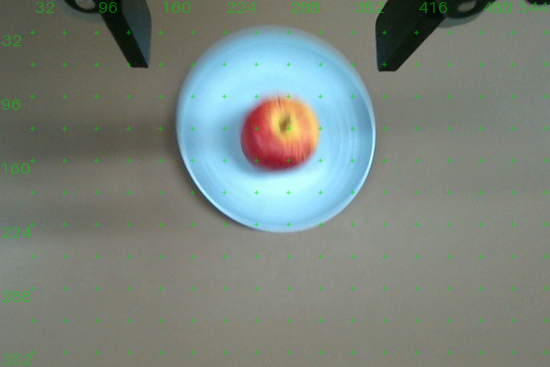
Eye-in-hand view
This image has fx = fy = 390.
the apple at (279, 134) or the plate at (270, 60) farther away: The plate
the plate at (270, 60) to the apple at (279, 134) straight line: 10.5 centimetres
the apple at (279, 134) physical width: 6.8 centimetres
